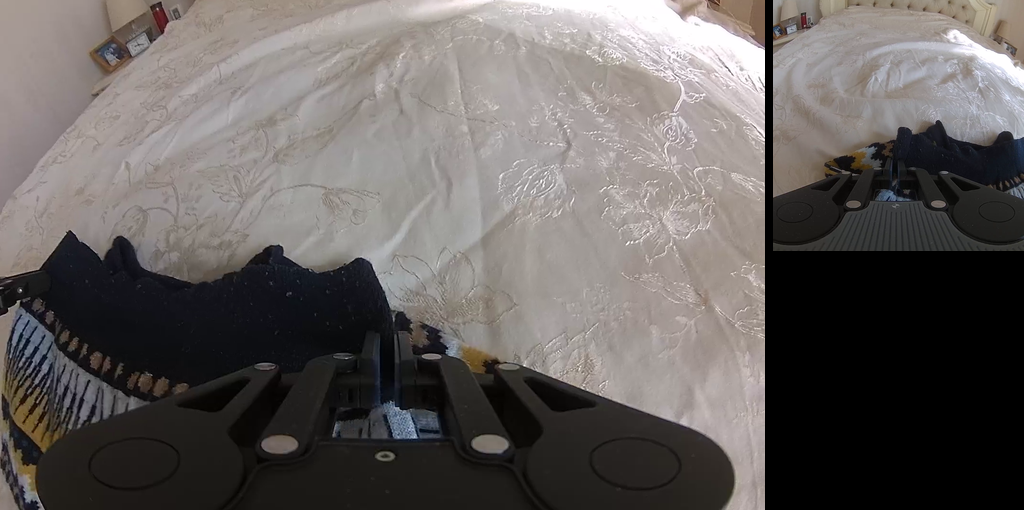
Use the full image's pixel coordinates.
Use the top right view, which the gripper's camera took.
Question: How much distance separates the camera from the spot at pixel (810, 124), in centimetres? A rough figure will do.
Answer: Approximately 20 cm.

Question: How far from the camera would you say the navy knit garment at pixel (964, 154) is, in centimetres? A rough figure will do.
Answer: Its depth is about 18 cm.

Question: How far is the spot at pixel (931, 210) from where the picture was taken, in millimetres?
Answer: The camera is 56 mm from the spot at pixel (931, 210).

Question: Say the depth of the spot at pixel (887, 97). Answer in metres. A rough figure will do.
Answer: Looks like 0.25 m.

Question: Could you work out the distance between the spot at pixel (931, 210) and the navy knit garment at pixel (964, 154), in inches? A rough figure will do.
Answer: Somewhere around 6 in.

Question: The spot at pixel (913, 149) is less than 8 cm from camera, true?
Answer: No

